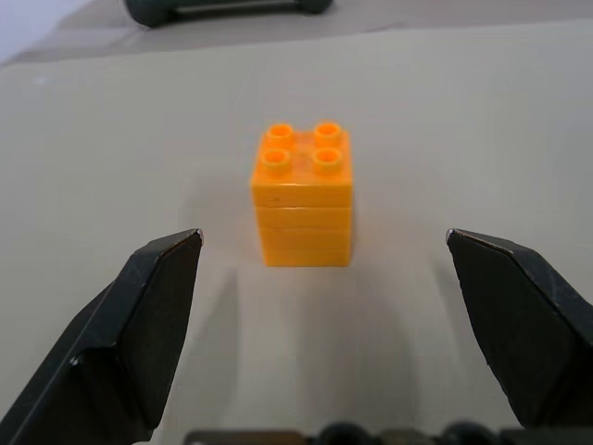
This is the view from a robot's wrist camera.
Q: is pixel x=259, y=286 behind pixel x=355, y=402 depth-wise
Reply YES or NO.
A: YES
Q: Estimate the distance that separates pixel x=295, y=18 and pixel x=183, y=245.
A: About 0.373 meters, straight-line.
Q: What's the depth to pixel x=183, y=245?
A: I'd say 0.088 meters.
Q: I need to know if pixel x=306, y=408 is closer than 0.08 meters to the camera. Reply YES or NO.
A: NO
